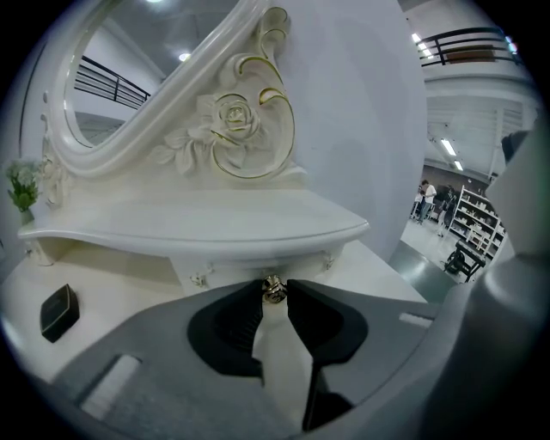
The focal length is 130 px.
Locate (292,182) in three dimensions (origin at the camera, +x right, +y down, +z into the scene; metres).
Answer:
(0.030, -0.057, 0.204)

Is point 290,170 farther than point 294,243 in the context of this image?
Yes

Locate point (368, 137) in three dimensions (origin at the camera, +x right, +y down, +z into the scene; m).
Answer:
(0.220, -0.189, 0.235)

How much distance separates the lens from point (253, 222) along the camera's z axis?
95mm

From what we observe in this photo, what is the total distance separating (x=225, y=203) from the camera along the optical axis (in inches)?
5.17

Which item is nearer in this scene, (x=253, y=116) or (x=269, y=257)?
(x=269, y=257)

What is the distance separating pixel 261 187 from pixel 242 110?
109mm

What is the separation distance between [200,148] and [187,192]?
6.5cm

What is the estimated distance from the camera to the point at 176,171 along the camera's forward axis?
0.155 m

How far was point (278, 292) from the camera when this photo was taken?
96mm

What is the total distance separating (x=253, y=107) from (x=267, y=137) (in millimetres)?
46

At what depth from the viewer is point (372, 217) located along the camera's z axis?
337 millimetres

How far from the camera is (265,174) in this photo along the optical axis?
0.611 feet

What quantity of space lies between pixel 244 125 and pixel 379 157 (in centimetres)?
33.4

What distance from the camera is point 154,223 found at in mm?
79

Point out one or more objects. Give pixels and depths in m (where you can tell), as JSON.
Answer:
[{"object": "carved oval mirror", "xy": [129, 94]}, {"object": "small drawer", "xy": [245, 267]}, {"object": "little gold knob", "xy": [275, 290], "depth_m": 0.096}, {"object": "curved shelf", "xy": [198, 227], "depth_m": 0.082}]

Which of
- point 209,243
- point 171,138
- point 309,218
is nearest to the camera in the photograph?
point 209,243

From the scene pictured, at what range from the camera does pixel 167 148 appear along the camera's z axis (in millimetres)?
138
